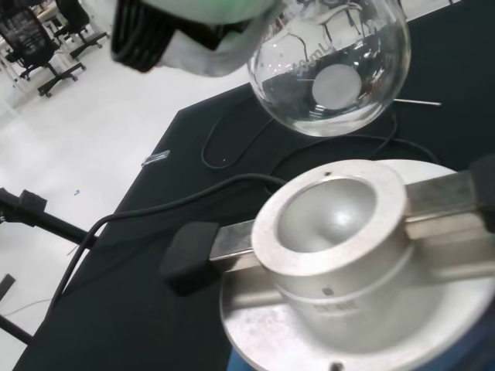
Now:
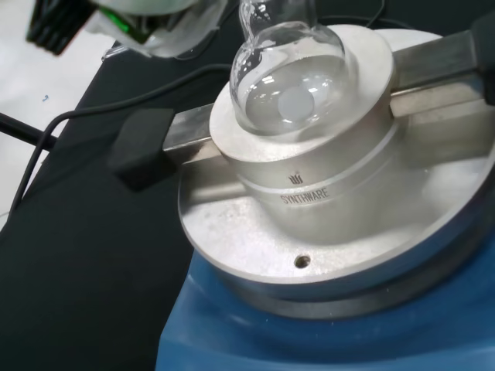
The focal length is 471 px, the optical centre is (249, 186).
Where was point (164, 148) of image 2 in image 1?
[210, 258]
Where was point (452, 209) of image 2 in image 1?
[465, 323]
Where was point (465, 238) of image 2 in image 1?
[480, 348]
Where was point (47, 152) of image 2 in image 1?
[88, 250]
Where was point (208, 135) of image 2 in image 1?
[250, 248]
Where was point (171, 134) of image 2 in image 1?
[216, 246]
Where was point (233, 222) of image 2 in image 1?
[271, 328]
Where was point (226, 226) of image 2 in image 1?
[264, 331]
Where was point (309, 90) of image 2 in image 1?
[338, 215]
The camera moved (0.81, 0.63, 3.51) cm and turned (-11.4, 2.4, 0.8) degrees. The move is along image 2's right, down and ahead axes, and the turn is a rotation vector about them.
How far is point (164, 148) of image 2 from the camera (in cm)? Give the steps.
Match in image 1: (210, 258)
Lens distortion: small
Without the rotation = (210, 258) rotated by (11.4, -2.4, -0.8) degrees = (191, 164)
Parallax in x = 191 - 164 = 27 px
Pixels from centre = 191 - 249 = -58 px
Depth = (focal length * move right - pixels from centre * move ahead) / parallax = (471 * 0.81 - (-58) * 3.51) / 27 = (381.51 - (-203.58)) / 27 = 585.09 / 27 = 21.7 cm
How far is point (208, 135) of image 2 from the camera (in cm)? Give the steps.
Match in image 1: (250, 248)
Lens distortion: small
Without the rotation = (250, 248) rotated by (11.4, -2.4, -0.8) degrees = (230, 154)
Parallax in x = 230 - 208 = 22 px
Pixels from centre = 230 - 249 = -19 px
Depth = (focal length * move right - pixels from centre * move ahead) / parallax = (471 * 0.81 - (-19) * 3.51) / 22 = (381.51 - (-66.69)) / 22 = 448.2 / 22 = 20.4 cm
